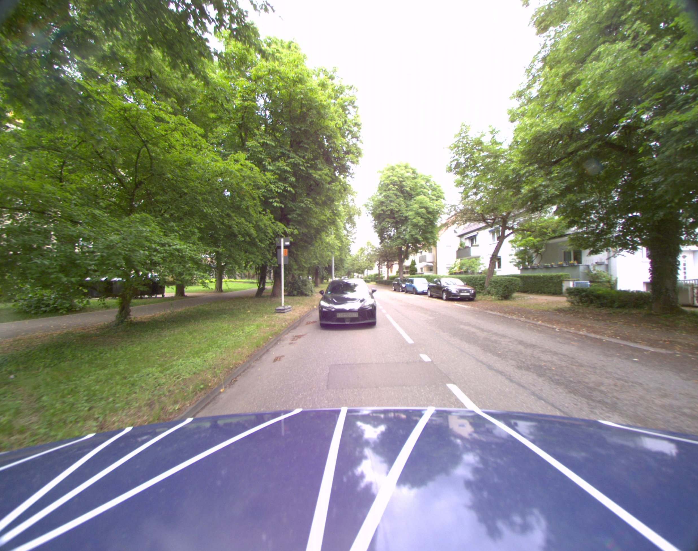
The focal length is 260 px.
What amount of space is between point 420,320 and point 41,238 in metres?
9.37

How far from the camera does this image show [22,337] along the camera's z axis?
637 centimetres

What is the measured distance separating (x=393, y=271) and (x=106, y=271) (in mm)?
65411

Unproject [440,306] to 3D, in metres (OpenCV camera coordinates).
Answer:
(4.90, 1.67, 13.96)

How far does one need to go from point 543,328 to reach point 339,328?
623 centimetres

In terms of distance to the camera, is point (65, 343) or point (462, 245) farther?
point (462, 245)

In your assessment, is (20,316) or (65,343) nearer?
(65,343)

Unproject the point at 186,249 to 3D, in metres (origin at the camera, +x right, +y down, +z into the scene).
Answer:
(-3.73, -0.60, 5.87)

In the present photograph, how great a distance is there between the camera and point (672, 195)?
5303 millimetres

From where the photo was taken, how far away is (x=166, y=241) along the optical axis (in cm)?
562

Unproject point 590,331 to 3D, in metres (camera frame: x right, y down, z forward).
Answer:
(6.90, 1.60, 7.45)

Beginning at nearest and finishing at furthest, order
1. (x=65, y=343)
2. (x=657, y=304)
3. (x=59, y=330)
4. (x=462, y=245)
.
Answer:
(x=65, y=343), (x=59, y=330), (x=657, y=304), (x=462, y=245)

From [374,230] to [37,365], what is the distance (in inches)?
1304

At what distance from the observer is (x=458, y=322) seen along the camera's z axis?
9.15 metres

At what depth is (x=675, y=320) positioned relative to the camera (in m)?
7.41

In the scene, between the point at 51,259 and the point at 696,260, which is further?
the point at 696,260

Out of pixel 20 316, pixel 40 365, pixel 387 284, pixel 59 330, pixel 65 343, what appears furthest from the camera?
pixel 387 284

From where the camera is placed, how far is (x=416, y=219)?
99.0 feet

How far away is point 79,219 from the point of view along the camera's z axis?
4.85 meters

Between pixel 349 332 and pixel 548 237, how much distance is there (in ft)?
60.1

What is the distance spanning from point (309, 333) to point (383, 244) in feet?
112

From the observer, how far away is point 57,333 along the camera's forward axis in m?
6.80

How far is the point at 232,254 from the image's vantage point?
26.2 feet
